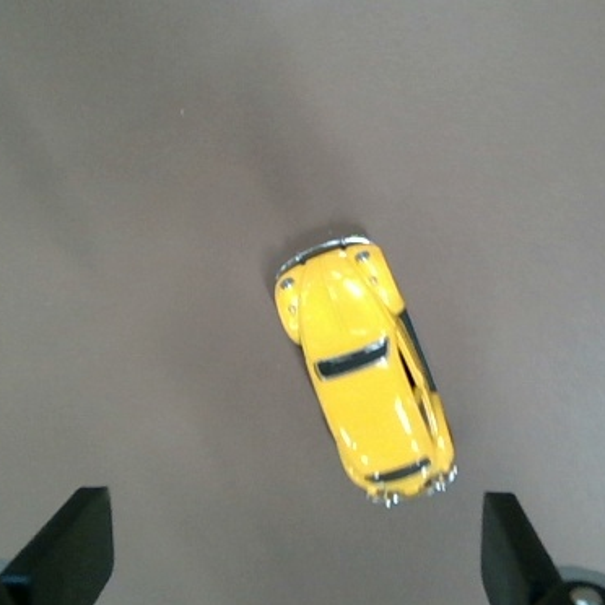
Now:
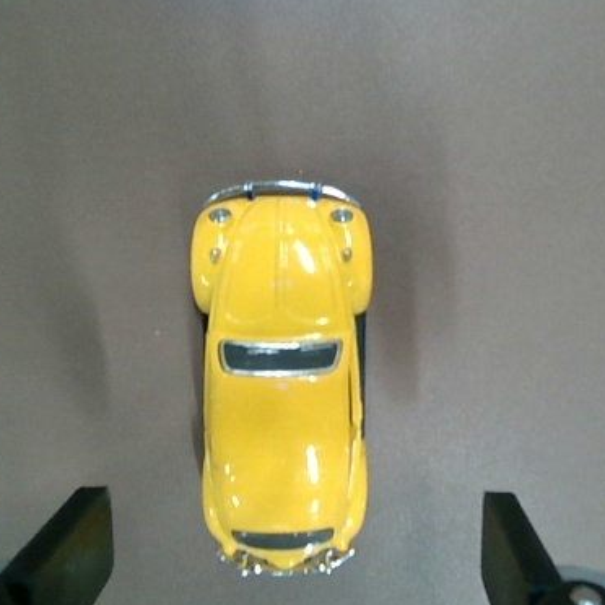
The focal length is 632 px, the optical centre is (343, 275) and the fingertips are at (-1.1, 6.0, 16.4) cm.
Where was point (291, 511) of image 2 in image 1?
[401, 453]
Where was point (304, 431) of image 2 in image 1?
[385, 401]
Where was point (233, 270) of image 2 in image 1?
[306, 314]
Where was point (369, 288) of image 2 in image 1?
[398, 295]
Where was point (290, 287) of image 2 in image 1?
[343, 313]
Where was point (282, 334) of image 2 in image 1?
[349, 345]
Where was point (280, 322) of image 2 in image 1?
[346, 338]
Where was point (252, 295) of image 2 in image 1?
[323, 326]
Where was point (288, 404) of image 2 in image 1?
[368, 388]
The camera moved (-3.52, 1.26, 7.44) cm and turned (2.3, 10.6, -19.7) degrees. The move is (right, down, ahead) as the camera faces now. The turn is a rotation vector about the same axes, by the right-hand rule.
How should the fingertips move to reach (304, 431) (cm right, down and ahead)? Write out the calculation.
Match in image 1: (385, 401)
Lens distortion: small
Corrected for the turn = (385, 401) rotated by (-2.3, -10.6, 19.7) degrees = (219, 415)
Disparity in x = 219 - 304 = -85 px
Pixels from centre = 219 - 343 = -124 px
Depth = (focal length * move right - pixels from centre * move ahead) / disparity = (632 * (-3.52) - (-124) * 7.44) / (-85) = (-2224.64 - (-922.56)) / (-85) = -1302.08 / (-85) = 15.3 cm
Right of the camera = (x - centre x) * depth / focal length = (304 - 343) * 15.3 / 632 = -0.9 cm
Down from the camera = (y - centre y) * depth / focal length = (431 - 275) * 15.3 / 632 = 3.8 cm
Offset = (right, down, depth) - fingertips = (-0.9, 3.8, 15.3) - (-1.1, 6.0, 16.4) = (0.2, -2.2, -1.1) cm
If I closed now, would that point be between the fingertips? no
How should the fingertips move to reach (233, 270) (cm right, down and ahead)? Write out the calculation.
Match in image 1: (306, 314)
Lens distortion: small
Corrected for the turn = (306, 314) rotated by (-2.3, -10.6, 19.7) degrees = (172, 305)
Disparity in x = 172 - 233 = -61 px
Pixels from centre = 172 - 343 = -171 px
Depth = (focal length * move right - pixels from centre * move ahead) / disparity = (632 * (-3.52) - (-171) * 7.44) / (-61) = (-2224.64 - (-1272.24)) / (-61) = -952.4 / (-61) = 15.6 cm
Right of the camera = (x - centre x) * depth / focal length = (233 - 343) * 15.6 / 632 = -2.7 cm
Down from the camera = (y - centre y) * depth / focal length = (270 - 275) * 15.6 / 632 = -0.1 cm
Offset = (right, down, depth) - fingertips = (-2.7, -0.1, 15.6) - (-1.1, 6.0, 16.4) = (-1.6, -6.1, -0.8) cm
If I closed now, would that point be between the fingertips? no
